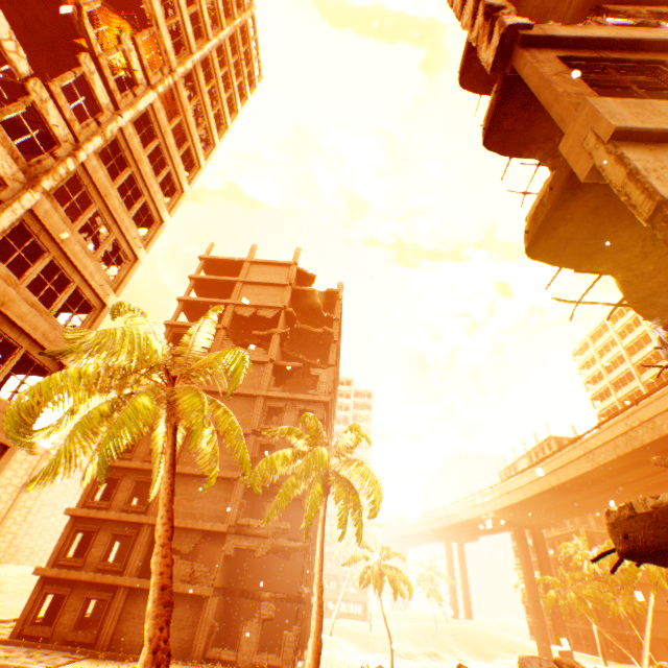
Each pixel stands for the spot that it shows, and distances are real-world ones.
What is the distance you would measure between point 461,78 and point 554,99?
17.1 ft

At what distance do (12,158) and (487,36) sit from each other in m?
13.1

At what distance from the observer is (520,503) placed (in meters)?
47.9

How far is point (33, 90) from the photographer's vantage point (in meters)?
10.4

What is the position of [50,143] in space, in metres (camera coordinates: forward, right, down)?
(11.57, -9.82, -6.60)

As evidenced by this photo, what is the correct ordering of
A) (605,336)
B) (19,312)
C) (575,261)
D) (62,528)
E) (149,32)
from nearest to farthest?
1. (575,261)
2. (19,312)
3. (149,32)
4. (605,336)
5. (62,528)

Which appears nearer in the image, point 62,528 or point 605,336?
point 605,336

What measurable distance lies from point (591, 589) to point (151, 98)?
197 ft

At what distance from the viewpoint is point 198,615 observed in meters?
18.4

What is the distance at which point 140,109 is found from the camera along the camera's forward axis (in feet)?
49.5

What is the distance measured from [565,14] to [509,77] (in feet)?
11.2

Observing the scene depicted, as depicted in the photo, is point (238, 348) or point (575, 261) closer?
point (575, 261)

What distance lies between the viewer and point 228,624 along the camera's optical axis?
22062 mm

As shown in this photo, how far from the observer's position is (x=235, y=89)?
25.8 meters

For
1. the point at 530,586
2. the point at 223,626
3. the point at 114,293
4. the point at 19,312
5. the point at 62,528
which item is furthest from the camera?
the point at 62,528

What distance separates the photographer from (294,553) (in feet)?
93.4

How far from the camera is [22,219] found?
1045 cm

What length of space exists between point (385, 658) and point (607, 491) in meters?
33.7

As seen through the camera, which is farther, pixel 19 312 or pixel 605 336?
pixel 605 336

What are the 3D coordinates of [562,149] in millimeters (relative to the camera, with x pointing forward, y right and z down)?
(3344, 2283, -1844)

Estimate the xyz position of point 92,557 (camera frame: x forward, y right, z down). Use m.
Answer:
(19.92, -14.41, 13.35)

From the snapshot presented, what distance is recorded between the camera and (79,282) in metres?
12.8

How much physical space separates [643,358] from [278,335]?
50665 millimetres
